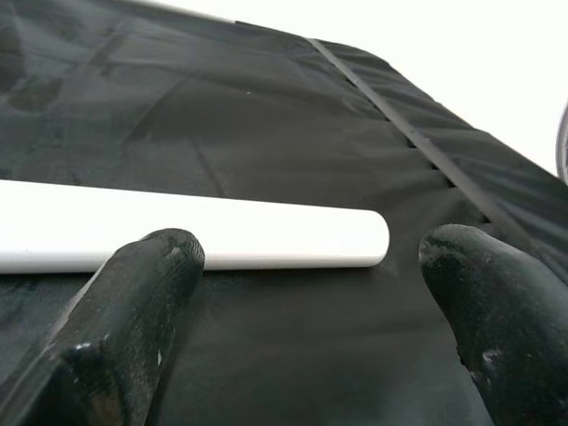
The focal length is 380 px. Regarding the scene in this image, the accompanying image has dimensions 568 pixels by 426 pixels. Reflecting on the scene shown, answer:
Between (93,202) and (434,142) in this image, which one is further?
(434,142)

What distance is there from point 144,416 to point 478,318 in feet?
0.22

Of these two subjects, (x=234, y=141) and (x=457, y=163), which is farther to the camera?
(x=457, y=163)

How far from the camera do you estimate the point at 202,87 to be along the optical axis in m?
0.30

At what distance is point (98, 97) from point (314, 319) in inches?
7.74

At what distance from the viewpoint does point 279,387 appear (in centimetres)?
13.0

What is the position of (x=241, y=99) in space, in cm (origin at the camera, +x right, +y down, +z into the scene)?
(-3.4, -9.1, 29.9)

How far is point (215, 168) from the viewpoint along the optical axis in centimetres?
21.4

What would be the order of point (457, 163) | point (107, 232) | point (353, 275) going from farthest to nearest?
point (457, 163) → point (353, 275) → point (107, 232)

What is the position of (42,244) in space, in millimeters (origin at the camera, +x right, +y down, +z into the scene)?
(-82, 11, 126)

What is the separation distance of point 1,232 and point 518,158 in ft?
1.24

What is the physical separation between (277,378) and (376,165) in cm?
18.2

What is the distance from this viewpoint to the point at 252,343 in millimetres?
140

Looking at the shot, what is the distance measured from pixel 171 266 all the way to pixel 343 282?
11.4 centimetres

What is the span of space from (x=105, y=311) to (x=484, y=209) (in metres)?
0.26

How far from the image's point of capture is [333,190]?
9.12 inches

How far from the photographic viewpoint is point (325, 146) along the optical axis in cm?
27.5

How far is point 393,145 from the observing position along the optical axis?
0.31 m

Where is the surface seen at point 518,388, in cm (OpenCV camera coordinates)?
(4.0, 3.0, 6.4)

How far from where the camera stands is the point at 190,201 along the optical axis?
155 mm

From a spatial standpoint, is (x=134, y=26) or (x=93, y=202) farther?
(x=134, y=26)

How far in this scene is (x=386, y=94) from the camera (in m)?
0.41

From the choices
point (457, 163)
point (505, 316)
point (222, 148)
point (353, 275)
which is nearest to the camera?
point (505, 316)
